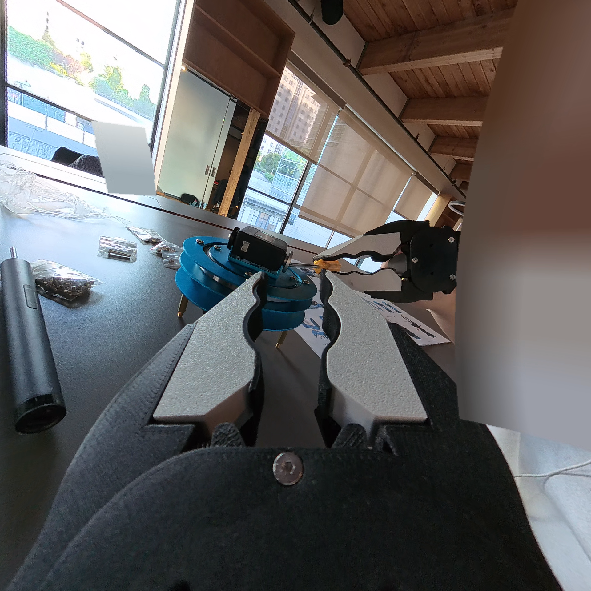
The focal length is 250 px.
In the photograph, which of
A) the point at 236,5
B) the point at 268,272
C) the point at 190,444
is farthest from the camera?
the point at 236,5

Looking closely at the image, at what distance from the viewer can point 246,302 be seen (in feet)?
0.347

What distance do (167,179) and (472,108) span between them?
4075 mm

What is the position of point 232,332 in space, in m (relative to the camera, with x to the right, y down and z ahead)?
(-0.023, 0.013, 0.090)

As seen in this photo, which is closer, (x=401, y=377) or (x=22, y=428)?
(x=401, y=377)

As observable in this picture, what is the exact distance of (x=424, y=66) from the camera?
9.149 feet

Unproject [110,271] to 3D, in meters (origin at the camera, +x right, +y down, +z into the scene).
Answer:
(-0.192, -0.025, 0.257)

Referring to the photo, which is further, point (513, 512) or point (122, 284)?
point (122, 284)

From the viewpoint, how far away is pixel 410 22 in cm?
272.6

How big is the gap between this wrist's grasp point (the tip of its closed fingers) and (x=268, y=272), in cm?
5.6

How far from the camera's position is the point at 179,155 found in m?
2.621

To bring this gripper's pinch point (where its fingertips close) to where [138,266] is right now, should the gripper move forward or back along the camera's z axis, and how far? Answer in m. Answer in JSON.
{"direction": "forward", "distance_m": 0.138}

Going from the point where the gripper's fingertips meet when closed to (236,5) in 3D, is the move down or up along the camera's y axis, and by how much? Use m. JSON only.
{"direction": "up", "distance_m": 2.865}

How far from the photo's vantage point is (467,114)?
3421 mm

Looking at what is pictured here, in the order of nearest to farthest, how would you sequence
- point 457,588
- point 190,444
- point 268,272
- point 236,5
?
point 457,588 → point 190,444 → point 268,272 → point 236,5

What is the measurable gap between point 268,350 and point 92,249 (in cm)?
23.4

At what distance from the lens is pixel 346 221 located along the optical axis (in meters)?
5.000

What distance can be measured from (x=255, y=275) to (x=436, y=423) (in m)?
0.095

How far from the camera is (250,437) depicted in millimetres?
155

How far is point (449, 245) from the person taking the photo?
0.267 m

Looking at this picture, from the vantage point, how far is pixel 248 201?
3.871 metres

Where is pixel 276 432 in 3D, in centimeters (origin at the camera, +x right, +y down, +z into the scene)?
(-1.3, 9.2, 16.7)

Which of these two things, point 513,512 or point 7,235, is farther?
point 7,235

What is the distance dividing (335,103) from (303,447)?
4.458 metres

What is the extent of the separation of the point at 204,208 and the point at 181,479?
10.938 feet

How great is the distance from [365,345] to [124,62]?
3784 millimetres

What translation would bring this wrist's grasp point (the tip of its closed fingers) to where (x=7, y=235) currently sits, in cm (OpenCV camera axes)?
(-27.9, -4.4, 8.8)
